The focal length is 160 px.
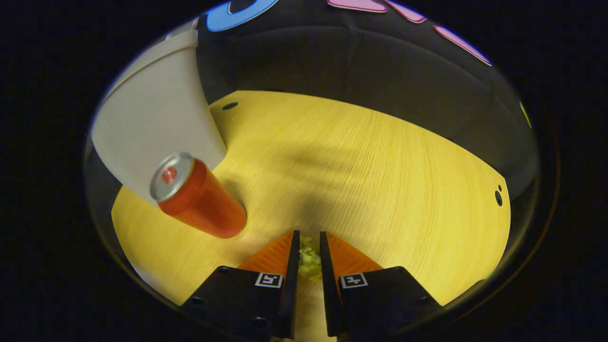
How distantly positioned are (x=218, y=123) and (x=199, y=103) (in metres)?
0.272

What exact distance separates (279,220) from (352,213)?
11.1 cm

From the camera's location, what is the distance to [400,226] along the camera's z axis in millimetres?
197

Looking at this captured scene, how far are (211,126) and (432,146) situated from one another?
529 mm

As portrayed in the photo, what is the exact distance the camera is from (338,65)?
0.318 m

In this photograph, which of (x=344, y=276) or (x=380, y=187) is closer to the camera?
(x=344, y=276)

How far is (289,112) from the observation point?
0.395 meters

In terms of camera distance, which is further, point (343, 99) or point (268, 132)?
point (343, 99)

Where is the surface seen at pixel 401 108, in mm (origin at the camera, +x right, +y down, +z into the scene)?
(293, -236, 357)

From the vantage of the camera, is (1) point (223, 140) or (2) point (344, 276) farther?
(1) point (223, 140)

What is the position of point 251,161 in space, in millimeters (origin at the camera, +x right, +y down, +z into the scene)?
(-109, -31, 288)

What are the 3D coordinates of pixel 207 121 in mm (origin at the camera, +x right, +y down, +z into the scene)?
(-168, -103, 201)

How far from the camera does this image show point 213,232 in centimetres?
15.4

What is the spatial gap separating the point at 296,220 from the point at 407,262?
196mm

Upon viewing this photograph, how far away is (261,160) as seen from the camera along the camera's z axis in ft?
0.947

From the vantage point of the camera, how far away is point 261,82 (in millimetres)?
506

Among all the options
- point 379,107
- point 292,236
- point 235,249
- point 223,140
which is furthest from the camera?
point 379,107

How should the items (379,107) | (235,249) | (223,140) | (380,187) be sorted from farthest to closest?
1. (379,107)
2. (223,140)
3. (380,187)
4. (235,249)

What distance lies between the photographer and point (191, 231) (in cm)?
19.5

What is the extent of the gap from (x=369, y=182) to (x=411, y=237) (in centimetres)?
13.4

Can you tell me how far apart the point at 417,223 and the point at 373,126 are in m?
0.281

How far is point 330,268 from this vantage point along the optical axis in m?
0.085

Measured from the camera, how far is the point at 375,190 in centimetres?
24.1
